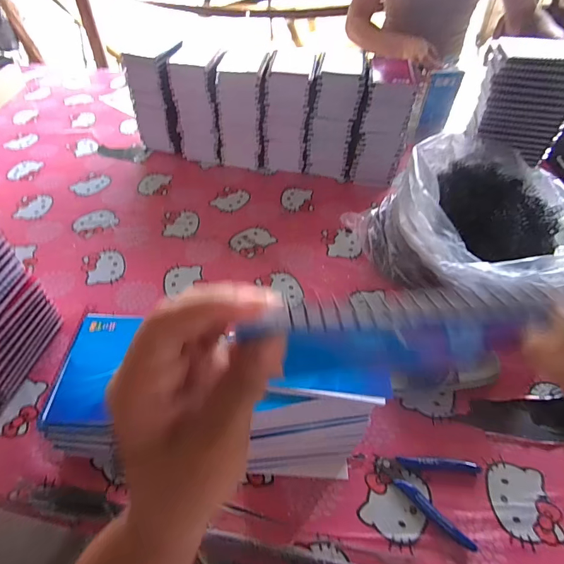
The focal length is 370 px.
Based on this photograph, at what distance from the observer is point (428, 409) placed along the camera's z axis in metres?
0.50

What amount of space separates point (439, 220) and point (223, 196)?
1.457 feet

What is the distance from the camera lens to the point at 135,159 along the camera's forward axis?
2.882 feet

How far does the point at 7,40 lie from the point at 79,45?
14.33 inches

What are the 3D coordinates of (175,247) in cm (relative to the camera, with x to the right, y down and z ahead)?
(-20.4, -6.6, 69.0)

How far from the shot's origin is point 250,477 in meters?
0.44

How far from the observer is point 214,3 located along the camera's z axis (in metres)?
1.65

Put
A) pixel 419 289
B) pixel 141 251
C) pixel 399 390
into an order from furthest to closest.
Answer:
pixel 141 251 → pixel 419 289 → pixel 399 390

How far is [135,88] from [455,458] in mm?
900

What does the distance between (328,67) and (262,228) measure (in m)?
1.26

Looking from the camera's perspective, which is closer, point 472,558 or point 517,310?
point 472,558

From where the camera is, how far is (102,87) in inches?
45.74

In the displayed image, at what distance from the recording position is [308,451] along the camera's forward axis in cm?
46.8

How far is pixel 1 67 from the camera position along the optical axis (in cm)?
105.2

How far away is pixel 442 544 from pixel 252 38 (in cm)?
187.9

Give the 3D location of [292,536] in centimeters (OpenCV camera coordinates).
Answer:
(1.0, 27.3, 40.6)

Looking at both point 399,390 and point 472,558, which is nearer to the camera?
point 472,558

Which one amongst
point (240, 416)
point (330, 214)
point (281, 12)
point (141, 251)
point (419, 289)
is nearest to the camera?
point (240, 416)

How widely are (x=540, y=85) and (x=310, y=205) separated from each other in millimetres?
437

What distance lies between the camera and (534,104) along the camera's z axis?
0.65 metres

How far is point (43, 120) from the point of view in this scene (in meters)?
1.00

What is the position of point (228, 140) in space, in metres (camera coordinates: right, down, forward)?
(-0.120, -0.316, 0.808)

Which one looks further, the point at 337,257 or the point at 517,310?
the point at 337,257
